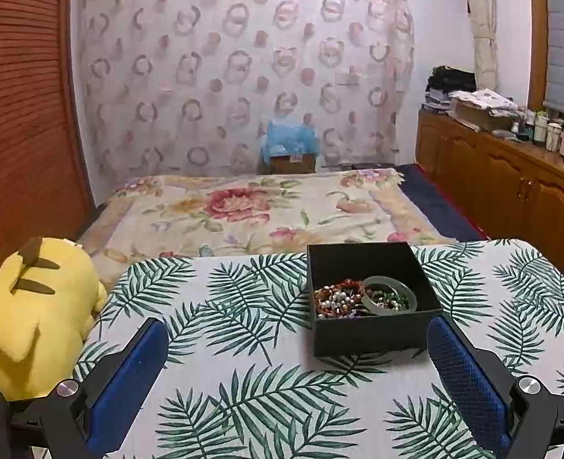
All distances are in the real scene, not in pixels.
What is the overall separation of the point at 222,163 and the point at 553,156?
2.059 meters

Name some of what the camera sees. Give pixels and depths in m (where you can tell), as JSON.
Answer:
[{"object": "green bangle", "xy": [390, 293]}, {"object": "leaf-print tablecloth", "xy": [247, 422], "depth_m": 0.246}]

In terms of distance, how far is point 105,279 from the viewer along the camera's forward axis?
0.775 metres

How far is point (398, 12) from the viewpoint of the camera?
177.6cm

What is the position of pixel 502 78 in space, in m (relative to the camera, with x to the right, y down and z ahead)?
(1.489, -1.034, 1.652)

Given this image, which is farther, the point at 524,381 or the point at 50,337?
the point at 50,337

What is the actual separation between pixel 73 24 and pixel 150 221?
66.39 inches

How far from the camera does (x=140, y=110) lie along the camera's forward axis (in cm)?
193.2

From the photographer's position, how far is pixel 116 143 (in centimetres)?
200.9

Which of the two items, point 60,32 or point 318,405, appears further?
point 60,32

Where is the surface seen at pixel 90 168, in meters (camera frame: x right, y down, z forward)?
(-1.408, -0.438, 2.040)

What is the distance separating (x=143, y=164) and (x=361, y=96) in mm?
1596

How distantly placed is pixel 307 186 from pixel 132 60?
57.99 inches

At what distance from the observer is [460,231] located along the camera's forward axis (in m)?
1.045

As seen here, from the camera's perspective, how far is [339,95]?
205.5 cm

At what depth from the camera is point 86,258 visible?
65.3cm

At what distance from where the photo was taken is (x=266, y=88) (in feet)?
6.559

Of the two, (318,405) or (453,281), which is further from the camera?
(453,281)
